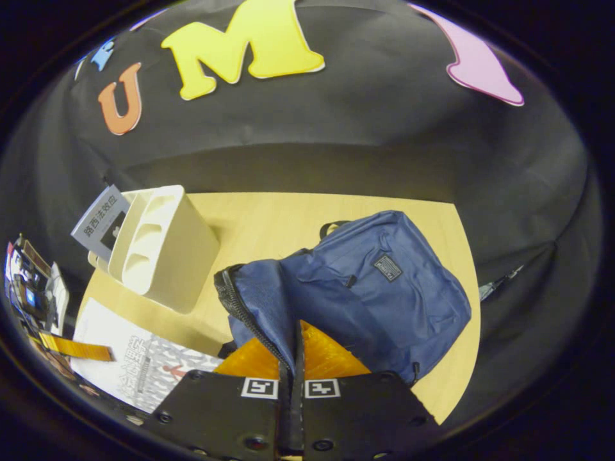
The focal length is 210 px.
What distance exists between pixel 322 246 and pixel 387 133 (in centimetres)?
25.6

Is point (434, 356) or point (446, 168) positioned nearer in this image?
point (434, 356)

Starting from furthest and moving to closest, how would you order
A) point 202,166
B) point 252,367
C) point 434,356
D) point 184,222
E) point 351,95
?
point 202,166, point 184,222, point 351,95, point 434,356, point 252,367

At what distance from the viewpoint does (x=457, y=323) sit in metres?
0.222

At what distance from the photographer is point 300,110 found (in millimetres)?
324

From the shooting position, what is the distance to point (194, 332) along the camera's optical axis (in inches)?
12.95

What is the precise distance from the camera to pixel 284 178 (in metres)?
0.478

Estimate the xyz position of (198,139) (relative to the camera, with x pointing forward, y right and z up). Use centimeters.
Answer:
(42.2, -27.1, 26.4)

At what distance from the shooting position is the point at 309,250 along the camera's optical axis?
34.0cm

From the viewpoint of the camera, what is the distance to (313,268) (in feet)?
1.047

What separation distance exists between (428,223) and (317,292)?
0.300 metres

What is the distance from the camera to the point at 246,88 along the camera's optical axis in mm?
305

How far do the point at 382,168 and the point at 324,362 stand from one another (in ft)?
1.298

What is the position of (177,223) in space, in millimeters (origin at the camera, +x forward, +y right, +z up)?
(314, -231, 16)

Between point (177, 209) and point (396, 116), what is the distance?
0.422 m

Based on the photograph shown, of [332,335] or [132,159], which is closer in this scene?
[332,335]

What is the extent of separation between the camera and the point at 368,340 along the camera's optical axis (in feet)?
0.788
